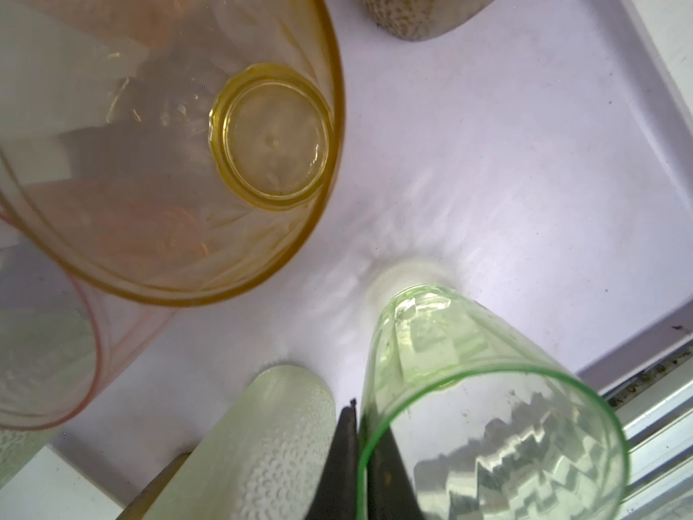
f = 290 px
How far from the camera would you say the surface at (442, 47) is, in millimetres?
Its depth is about 127 millimetres.
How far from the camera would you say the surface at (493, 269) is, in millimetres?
Its depth is about 153 millimetres.
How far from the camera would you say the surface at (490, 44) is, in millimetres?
Its depth is about 125 millimetres.
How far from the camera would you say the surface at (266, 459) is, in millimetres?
Its depth is about 121 millimetres.
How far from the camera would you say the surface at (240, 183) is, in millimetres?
Its depth is about 149 millimetres.
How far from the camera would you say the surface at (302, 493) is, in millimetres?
Its depth is about 116 millimetres.
